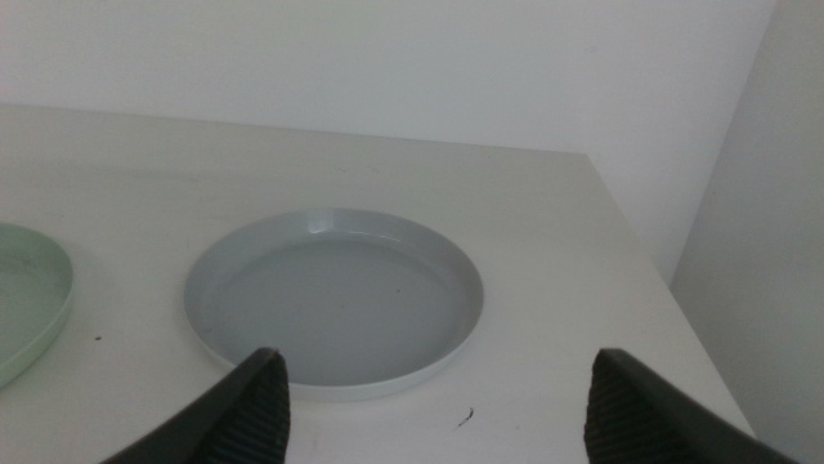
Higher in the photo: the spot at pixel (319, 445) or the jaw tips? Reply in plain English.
The jaw tips are higher in the photo.
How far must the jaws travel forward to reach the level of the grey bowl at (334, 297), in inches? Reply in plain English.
In the pointing direction, the distance still to close between the jaws and the grey bowl at (334, 297) is 10 inches.
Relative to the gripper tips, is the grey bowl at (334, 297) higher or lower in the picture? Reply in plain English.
In the picture, the grey bowl at (334, 297) appears higher than the gripper tips.
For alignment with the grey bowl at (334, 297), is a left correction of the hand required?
yes
